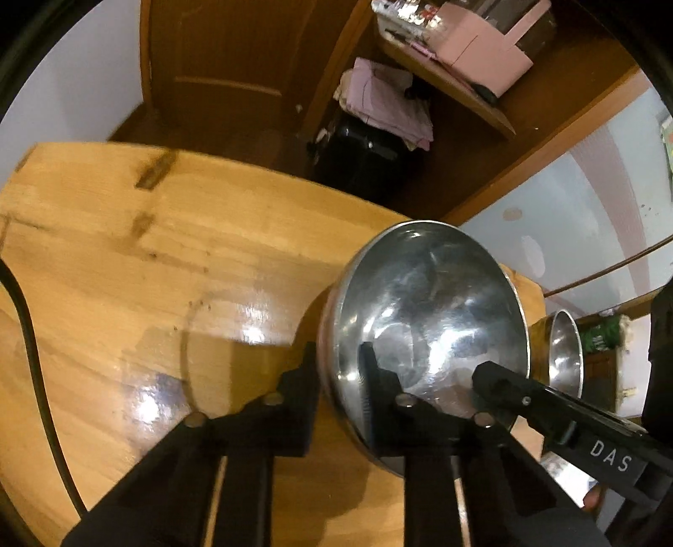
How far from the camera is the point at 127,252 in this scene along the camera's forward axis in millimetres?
119

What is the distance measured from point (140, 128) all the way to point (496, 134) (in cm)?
139.8

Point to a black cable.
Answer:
(25, 315)

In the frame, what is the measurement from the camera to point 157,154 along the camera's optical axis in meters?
0.142

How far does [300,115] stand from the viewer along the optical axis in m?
0.976

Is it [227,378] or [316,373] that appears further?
[227,378]

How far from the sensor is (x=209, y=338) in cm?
12.5

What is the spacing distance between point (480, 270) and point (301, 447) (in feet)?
0.421

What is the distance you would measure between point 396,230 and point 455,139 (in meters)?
0.621

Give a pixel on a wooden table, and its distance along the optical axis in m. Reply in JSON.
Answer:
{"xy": [126, 252], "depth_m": 0.119}

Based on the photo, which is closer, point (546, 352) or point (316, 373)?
point (316, 373)

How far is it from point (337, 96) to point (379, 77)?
0.840 feet

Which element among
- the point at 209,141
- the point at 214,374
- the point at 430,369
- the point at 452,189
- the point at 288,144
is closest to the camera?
the point at 214,374

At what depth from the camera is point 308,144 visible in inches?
41.95

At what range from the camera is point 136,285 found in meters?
0.117

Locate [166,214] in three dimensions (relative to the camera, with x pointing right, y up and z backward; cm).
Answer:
(-10.6, 4.5, -13.4)

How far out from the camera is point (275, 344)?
137 mm

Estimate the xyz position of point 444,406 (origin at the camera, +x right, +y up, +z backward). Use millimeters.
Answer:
(63, -69, -129)

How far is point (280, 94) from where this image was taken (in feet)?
2.856
